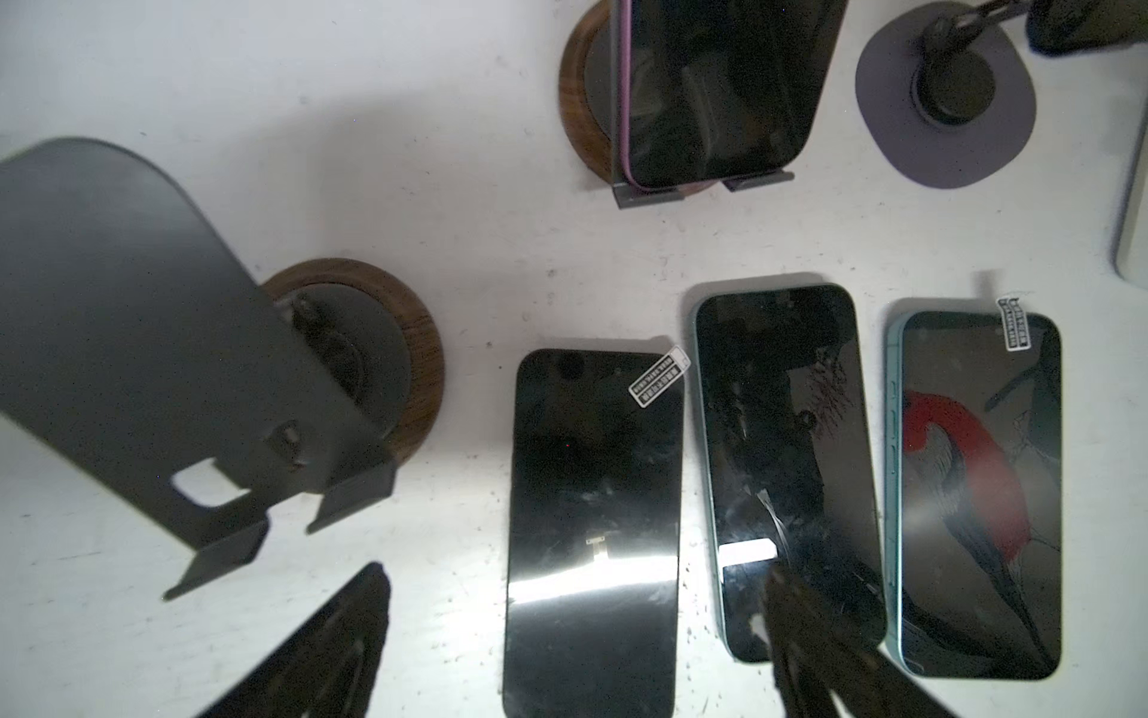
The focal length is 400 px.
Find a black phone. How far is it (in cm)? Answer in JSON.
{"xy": [595, 472], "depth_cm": 17.1}
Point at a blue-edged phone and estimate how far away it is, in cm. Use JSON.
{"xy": [970, 395], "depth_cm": 17.6}
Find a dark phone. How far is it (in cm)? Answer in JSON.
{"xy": [723, 68], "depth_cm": 13.0}
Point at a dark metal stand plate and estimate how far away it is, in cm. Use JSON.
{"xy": [157, 372], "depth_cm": 9.3}
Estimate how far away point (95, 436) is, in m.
0.10
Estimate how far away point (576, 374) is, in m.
0.17
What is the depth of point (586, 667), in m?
0.17
